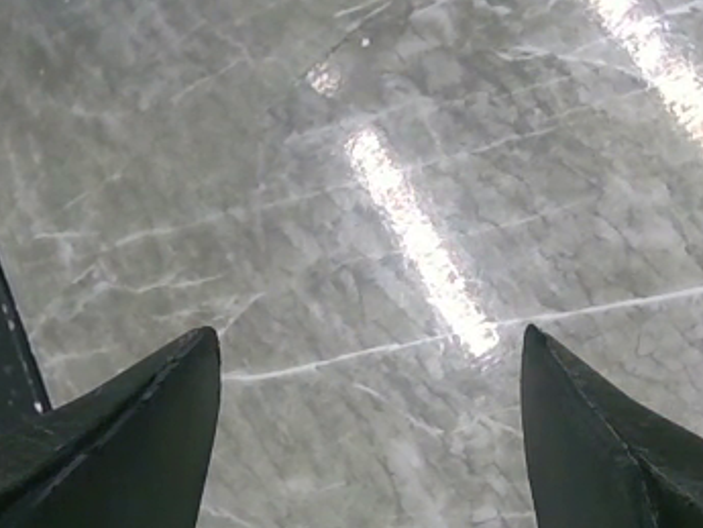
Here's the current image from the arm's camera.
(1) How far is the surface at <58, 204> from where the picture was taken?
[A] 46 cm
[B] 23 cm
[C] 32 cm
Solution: A
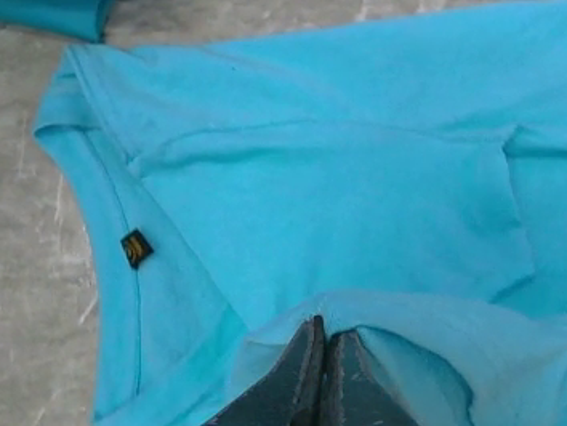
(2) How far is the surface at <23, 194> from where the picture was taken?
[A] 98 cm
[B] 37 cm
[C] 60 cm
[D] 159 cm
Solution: B
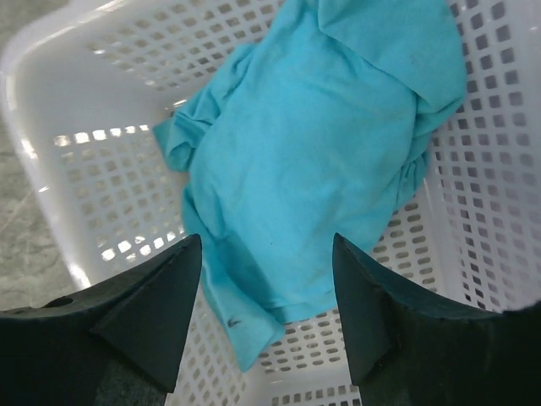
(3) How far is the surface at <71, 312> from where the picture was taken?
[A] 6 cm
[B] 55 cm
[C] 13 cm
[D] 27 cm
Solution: A
